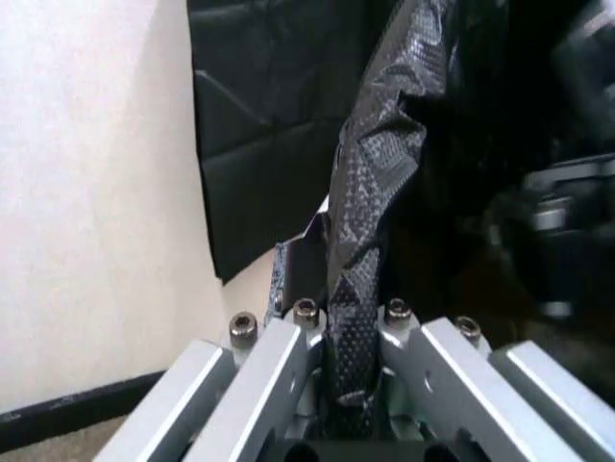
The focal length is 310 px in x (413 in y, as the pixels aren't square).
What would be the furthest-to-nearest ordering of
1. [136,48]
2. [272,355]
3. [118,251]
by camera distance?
[118,251], [136,48], [272,355]

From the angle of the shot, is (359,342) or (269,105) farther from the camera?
(269,105)

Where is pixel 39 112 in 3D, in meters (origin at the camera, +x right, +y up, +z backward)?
(-0.262, 0.092, -0.301)

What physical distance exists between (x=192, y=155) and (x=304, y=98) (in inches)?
5.51

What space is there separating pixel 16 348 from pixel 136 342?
0.134m

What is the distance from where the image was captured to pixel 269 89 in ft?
1.029

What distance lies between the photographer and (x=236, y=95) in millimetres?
300

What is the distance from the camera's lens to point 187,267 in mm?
418

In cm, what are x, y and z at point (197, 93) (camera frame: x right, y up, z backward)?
(-10.0, 9.8, -28.3)

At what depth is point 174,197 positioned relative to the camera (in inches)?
14.76

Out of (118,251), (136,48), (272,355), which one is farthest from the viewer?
(118,251)

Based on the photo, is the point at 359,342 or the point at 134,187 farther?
the point at 134,187

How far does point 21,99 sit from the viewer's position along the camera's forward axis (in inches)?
11.53

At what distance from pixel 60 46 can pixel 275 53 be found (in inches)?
7.89

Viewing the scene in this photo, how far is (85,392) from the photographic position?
1.455 ft

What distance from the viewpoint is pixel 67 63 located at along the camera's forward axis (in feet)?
0.960

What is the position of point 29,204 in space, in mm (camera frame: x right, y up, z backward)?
(-297, 26, -329)

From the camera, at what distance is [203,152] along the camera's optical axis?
30.6cm

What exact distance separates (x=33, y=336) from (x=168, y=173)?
0.238 metres

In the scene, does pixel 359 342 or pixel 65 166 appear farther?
pixel 65 166

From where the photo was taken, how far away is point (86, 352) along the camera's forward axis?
0.421m

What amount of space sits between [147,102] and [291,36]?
161mm

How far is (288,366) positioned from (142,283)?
0.391 metres
